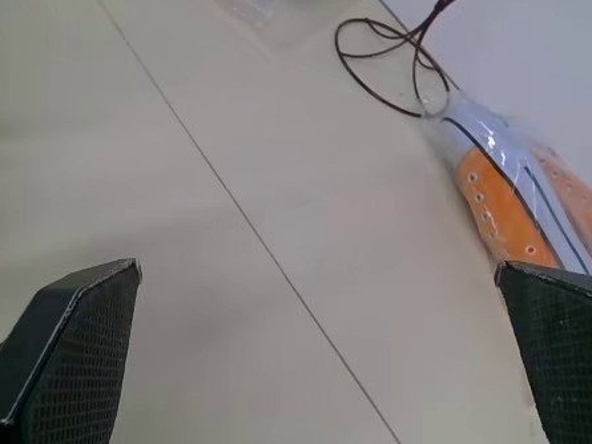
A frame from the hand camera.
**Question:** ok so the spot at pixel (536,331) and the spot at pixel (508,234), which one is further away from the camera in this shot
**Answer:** spot at pixel (508,234)

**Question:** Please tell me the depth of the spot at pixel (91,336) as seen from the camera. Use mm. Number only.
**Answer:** 75

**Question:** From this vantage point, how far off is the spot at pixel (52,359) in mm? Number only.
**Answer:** 63

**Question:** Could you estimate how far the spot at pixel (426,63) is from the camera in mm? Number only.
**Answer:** 677

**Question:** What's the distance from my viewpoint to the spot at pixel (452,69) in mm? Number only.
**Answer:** 696

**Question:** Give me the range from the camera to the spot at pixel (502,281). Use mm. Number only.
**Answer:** 108

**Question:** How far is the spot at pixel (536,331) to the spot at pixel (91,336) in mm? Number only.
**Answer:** 74

